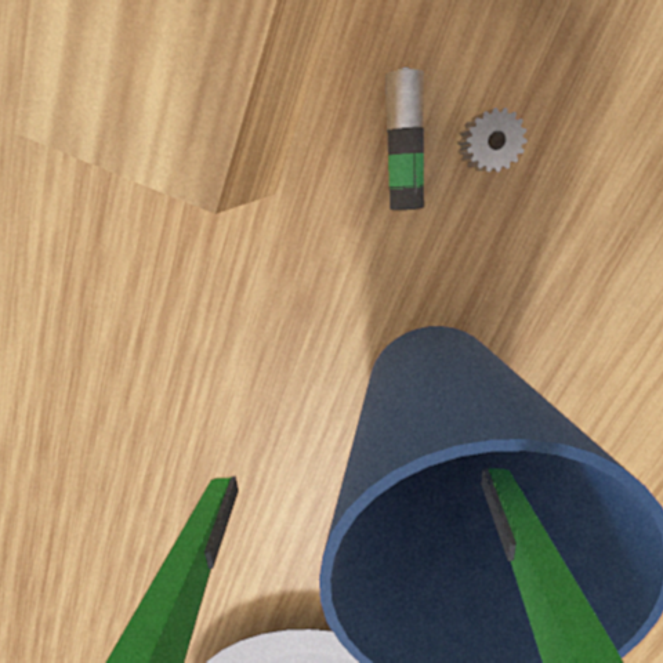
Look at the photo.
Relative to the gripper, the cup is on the right.
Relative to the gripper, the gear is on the right.
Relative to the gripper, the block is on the left.
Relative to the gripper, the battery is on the right.
